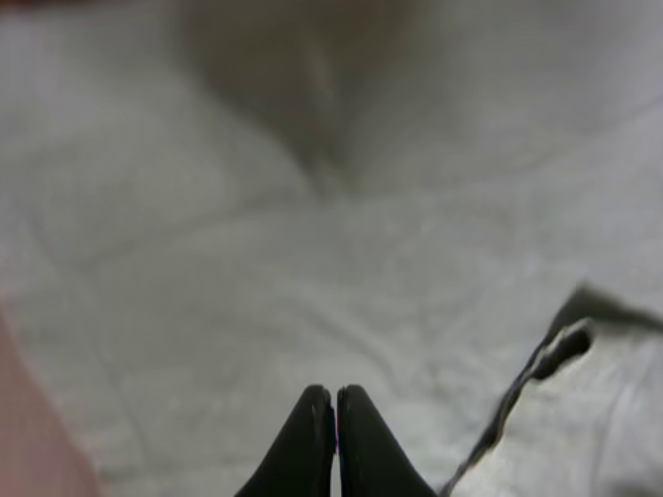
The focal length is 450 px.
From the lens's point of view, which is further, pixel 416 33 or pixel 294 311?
pixel 294 311

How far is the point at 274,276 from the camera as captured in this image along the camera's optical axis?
0.139 m

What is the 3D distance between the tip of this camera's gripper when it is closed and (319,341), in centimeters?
5.6

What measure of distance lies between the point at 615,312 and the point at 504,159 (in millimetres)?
77

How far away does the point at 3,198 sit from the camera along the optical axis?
12.1cm

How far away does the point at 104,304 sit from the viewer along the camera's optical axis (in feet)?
0.450

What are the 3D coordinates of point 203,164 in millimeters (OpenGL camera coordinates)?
(-35, 23, -123)

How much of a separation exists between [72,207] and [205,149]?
4.1 centimetres

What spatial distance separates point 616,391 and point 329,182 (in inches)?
5.76

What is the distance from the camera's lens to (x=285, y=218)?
0.433 ft

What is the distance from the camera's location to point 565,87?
0.407 feet

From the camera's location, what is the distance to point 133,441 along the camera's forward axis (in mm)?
161

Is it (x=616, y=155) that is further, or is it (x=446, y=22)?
(x=616, y=155)

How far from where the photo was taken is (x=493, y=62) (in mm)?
120

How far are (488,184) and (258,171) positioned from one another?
0.222 ft

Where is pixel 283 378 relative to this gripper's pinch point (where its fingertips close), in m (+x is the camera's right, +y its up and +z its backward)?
(-0.017, -0.011, -0.061)

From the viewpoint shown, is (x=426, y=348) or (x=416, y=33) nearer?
(x=416, y=33)

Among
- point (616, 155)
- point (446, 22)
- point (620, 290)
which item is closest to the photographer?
point (446, 22)

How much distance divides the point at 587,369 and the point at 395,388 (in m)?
0.076

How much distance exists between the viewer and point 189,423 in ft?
0.524

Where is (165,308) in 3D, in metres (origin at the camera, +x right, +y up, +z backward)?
(-0.052, -0.019, -0.140)

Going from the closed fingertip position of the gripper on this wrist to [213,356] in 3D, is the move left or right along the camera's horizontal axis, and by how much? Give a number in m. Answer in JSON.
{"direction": "left", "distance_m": 0.040}

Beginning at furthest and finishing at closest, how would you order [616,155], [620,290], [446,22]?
[620,290] > [616,155] > [446,22]

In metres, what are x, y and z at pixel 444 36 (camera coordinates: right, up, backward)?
(0.029, 0.055, -0.115)

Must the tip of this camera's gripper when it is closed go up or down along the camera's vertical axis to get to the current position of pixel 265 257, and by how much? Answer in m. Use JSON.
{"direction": "up", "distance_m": 0.031}

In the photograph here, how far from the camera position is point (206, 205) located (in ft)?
0.419

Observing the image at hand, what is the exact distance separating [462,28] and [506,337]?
0.103 meters
